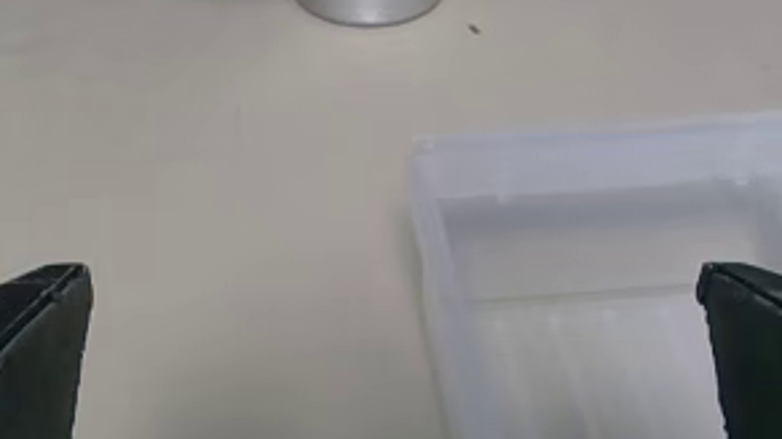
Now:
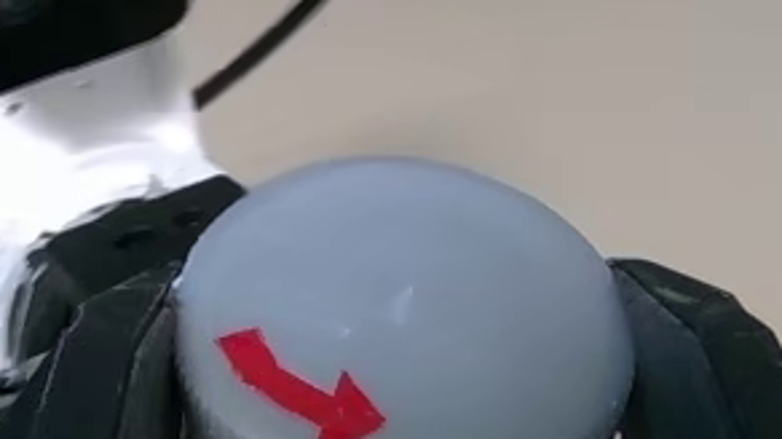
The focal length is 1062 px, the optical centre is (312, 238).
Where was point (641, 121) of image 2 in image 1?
out of view
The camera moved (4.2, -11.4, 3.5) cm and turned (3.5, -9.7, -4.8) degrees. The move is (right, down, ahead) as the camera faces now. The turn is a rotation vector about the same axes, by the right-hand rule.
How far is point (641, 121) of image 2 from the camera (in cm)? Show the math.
Same point in image 1: out of view, so can't triangulate
Depth by eye ≈ 44.0 cm
